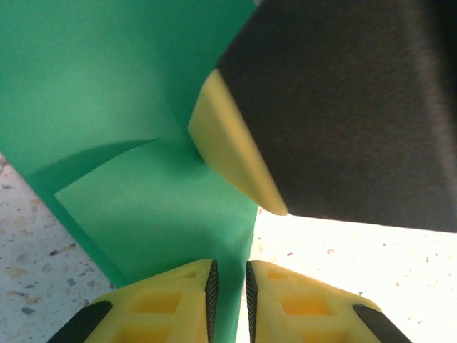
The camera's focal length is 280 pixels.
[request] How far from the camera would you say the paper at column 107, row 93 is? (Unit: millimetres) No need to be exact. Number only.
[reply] 86
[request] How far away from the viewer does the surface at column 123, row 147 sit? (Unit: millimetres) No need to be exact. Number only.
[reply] 88
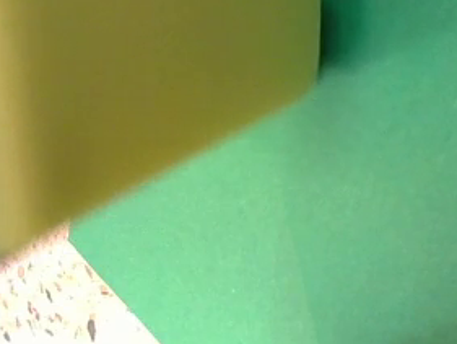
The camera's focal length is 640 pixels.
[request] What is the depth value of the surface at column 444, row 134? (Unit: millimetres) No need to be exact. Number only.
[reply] 69
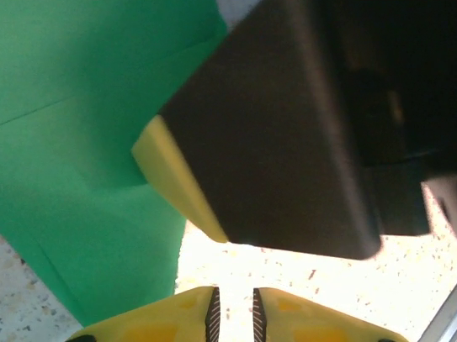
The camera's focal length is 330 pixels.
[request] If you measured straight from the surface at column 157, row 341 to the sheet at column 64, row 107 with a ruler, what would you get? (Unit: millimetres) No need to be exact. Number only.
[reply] 69
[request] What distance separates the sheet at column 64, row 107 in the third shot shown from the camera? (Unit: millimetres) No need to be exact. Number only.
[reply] 95
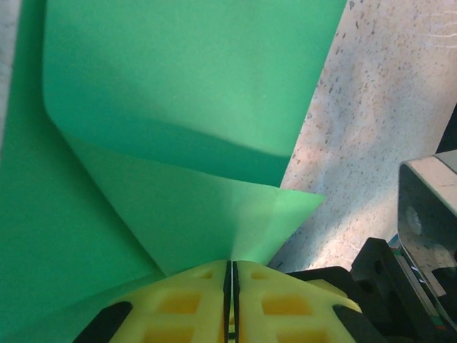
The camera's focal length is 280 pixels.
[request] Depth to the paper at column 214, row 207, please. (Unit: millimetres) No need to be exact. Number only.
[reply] 89
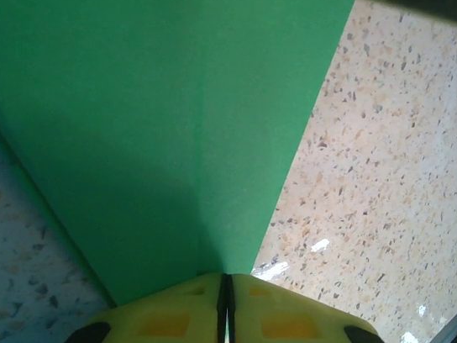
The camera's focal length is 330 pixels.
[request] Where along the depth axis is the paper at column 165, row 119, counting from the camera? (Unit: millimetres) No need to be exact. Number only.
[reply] 70
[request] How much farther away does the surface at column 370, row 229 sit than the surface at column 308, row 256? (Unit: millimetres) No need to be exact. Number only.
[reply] 20
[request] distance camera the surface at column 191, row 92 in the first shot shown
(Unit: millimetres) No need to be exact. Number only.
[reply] 96
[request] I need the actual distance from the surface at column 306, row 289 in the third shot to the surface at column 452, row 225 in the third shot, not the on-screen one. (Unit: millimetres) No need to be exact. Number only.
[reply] 85
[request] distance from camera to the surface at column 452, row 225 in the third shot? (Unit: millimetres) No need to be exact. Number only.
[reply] 74
